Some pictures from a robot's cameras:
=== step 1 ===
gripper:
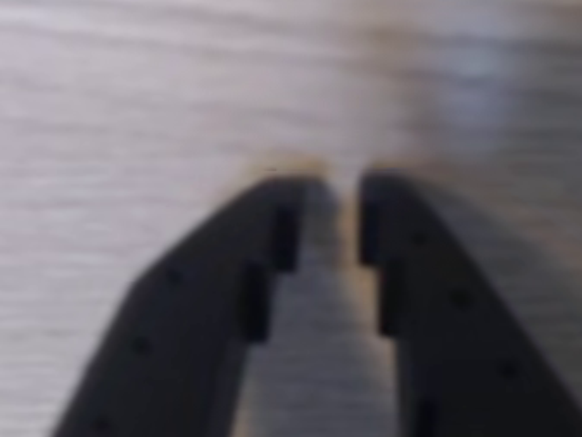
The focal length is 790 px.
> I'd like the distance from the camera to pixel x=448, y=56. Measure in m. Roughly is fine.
0.11 m.
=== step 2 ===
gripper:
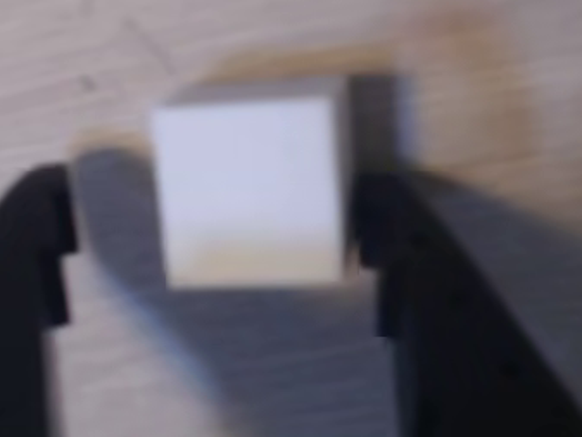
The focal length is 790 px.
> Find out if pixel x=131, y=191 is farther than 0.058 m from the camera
Yes.
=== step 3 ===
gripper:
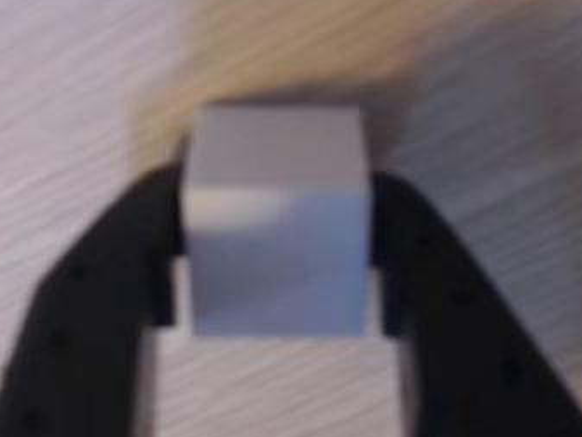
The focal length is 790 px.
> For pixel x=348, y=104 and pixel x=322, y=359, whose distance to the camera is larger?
Pixel x=322, y=359.
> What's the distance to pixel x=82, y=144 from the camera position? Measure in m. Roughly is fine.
0.14 m.
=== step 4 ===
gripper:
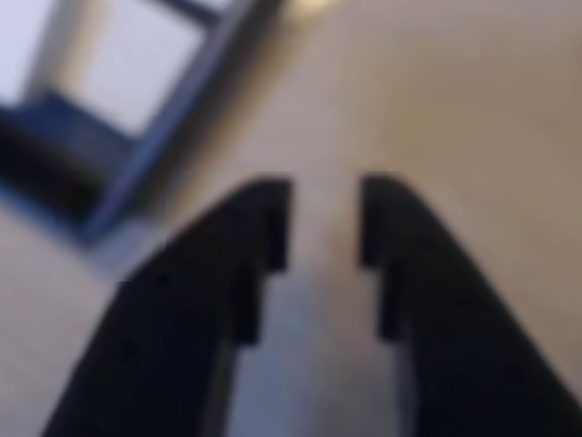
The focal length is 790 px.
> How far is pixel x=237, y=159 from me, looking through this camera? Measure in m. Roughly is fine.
0.18 m.
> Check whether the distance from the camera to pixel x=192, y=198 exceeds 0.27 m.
No.
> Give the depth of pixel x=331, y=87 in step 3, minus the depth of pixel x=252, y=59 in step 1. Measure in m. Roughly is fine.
0.02 m.
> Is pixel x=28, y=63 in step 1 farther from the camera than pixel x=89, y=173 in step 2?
No.
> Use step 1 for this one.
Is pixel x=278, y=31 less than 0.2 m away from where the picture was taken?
Yes.
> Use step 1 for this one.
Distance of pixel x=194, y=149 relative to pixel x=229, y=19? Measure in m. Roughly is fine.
0.02 m.
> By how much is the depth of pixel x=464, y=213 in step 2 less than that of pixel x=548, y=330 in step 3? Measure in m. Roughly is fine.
0.02 m.
